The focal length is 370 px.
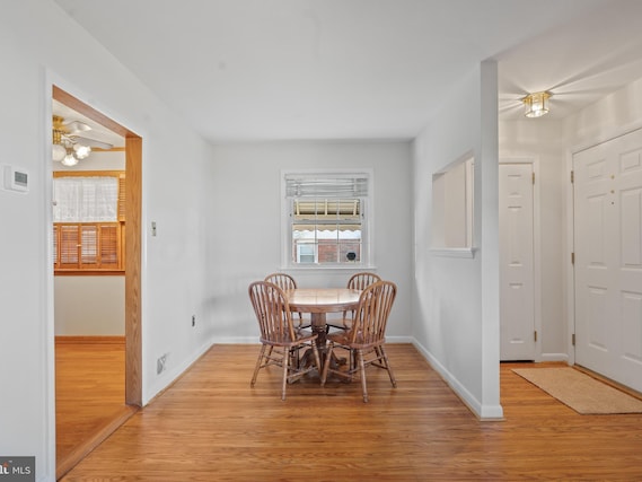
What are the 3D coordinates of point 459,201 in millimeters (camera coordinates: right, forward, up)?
(1464, 3884, 417)

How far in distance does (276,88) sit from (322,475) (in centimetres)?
270

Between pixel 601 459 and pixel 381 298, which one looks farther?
pixel 381 298

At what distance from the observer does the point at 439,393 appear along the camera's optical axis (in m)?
3.02

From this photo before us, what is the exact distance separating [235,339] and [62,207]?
2.72 meters

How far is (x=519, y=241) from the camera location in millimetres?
3805

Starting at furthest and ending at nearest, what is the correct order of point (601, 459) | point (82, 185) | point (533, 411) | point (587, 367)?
point (82, 185) > point (587, 367) > point (533, 411) > point (601, 459)

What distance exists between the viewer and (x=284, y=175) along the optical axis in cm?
464

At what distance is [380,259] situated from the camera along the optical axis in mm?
4615

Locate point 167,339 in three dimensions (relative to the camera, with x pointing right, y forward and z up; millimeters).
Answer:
(-1353, 3226, -865)

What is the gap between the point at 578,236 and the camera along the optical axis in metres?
3.65

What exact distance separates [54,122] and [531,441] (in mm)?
4415

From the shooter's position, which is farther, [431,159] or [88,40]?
[431,159]

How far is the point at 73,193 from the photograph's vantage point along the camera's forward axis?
459cm

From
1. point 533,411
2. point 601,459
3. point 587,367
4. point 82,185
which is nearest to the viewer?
point 601,459

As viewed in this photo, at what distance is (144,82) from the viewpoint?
9.30ft

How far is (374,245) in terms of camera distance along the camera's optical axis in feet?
15.2

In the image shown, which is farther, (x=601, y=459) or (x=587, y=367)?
(x=587, y=367)

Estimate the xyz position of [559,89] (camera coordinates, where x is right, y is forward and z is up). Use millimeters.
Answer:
(2010, 3115, 1277)

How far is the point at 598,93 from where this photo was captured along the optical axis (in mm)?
3214

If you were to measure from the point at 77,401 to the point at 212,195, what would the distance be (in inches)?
100

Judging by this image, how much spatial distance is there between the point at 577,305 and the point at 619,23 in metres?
2.57

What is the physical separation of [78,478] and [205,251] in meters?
2.72
